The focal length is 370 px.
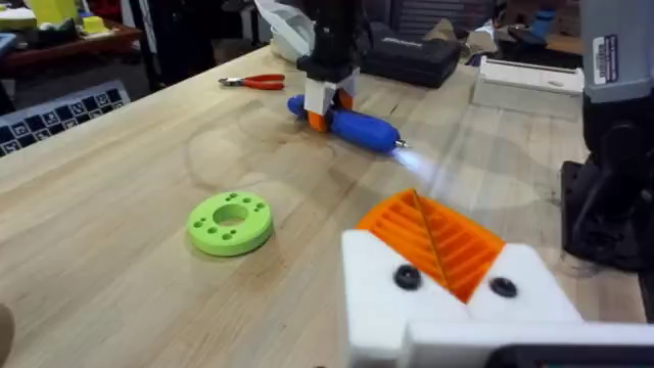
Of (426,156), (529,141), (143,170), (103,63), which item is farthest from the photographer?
(103,63)

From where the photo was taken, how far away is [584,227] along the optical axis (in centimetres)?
41.1

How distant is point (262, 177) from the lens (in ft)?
1.625

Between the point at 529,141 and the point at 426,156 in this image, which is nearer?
the point at 426,156

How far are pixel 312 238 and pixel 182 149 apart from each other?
266mm

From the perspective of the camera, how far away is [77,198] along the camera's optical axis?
44.8 cm

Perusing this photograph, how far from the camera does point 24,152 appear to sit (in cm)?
52.7

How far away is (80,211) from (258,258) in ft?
0.740

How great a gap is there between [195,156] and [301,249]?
0.787ft

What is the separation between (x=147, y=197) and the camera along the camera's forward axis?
45.4cm

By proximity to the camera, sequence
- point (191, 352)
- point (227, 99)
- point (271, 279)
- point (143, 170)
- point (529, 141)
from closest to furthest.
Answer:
point (191, 352)
point (271, 279)
point (143, 170)
point (529, 141)
point (227, 99)

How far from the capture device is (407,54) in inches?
30.14

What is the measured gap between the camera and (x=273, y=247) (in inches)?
15.49

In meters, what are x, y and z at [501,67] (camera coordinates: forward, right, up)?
(0.732, 0.349, 0.236)

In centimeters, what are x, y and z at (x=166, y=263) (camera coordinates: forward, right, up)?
(37.2, -15.8, -7.5)

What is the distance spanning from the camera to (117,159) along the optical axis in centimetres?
52.0

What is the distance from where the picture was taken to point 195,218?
0.398 m

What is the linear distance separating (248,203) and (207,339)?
0.155 meters

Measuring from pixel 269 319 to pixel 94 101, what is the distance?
156.1 cm

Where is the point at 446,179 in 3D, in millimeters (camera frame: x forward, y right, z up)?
(507, 166, 12)

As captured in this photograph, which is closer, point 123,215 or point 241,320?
point 241,320

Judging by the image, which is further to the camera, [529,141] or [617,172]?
[529,141]

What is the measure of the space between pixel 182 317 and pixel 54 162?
0.343 meters
